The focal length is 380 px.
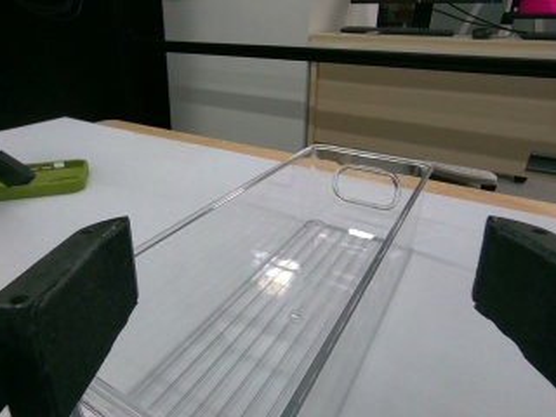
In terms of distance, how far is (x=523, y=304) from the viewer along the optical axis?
0.079m

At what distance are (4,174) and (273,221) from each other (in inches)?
11.24

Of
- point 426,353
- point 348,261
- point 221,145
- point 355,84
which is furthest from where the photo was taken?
point 355,84

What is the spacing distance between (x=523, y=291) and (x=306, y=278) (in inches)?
7.88

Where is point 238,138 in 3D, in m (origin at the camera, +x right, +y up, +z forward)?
(-0.182, 0.328, 1.755)

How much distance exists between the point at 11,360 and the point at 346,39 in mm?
1466

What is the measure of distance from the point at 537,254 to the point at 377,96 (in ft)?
4.725

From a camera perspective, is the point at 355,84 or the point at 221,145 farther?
the point at 355,84

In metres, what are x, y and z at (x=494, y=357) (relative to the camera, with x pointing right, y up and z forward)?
(0.123, -0.084, 0.215)

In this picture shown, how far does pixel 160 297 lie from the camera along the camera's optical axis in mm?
193

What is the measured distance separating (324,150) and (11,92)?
141.7cm

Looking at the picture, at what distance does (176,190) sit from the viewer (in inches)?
16.26

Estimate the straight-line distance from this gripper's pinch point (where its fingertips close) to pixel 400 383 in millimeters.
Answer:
131

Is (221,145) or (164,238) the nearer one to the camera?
(164,238)

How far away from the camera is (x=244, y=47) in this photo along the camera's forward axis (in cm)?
123.9

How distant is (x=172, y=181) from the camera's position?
17.04 inches

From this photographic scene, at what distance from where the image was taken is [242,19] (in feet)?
4.926

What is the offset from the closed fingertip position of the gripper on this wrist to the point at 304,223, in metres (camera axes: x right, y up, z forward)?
(0.018, -0.005, 0.231)

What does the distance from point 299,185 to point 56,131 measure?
495mm

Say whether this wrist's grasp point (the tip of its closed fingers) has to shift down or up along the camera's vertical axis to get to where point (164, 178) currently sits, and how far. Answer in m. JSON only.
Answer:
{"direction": "up", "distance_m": 0.044}

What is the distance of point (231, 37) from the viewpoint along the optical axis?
155.4 cm

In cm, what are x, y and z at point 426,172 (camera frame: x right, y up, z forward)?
(10.6, 2.5, 27.0)

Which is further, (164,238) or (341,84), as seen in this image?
(341,84)

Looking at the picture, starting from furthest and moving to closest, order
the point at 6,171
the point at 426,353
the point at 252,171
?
the point at 252,171 > the point at 6,171 > the point at 426,353

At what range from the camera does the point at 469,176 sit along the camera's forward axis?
6.194 feet

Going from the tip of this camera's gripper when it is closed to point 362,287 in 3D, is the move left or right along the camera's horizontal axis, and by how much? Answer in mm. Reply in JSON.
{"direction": "right", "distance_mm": 27}

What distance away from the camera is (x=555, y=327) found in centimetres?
7.2
